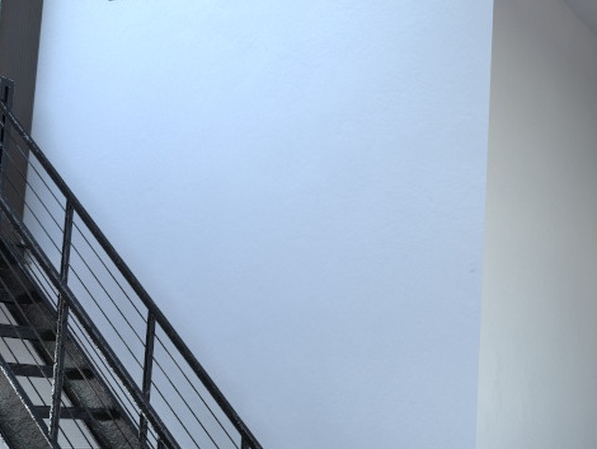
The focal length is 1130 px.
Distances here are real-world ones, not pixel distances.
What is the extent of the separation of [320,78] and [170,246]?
3.58ft

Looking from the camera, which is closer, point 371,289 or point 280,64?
point 371,289

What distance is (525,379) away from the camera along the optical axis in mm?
4983

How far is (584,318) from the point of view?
576cm

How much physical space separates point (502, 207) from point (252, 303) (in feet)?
4.01

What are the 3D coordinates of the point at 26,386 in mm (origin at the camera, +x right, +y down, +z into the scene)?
(-1394, 828, 5798)

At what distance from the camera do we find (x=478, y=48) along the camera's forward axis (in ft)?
15.7

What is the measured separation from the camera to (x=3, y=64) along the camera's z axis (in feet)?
19.4

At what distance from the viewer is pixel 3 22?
5934 mm

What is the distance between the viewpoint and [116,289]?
18.3ft

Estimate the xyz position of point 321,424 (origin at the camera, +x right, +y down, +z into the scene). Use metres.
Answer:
(0.10, 0.87, 4.86)

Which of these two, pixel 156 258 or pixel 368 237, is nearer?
pixel 368 237

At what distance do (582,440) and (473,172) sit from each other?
1798 millimetres

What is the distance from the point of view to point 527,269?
5.05 meters

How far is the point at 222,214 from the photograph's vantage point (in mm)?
5328

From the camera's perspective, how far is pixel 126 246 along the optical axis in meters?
5.60

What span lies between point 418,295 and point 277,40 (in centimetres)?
144

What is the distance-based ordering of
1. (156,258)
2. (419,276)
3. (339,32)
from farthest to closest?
1. (156,258)
2. (339,32)
3. (419,276)

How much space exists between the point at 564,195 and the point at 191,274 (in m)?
1.87

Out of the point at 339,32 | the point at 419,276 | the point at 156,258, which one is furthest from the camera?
the point at 156,258

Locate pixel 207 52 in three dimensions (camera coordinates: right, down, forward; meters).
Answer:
(-0.44, -0.83, 5.54)

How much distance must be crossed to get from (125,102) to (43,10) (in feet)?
2.75

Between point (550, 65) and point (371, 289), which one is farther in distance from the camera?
point (550, 65)
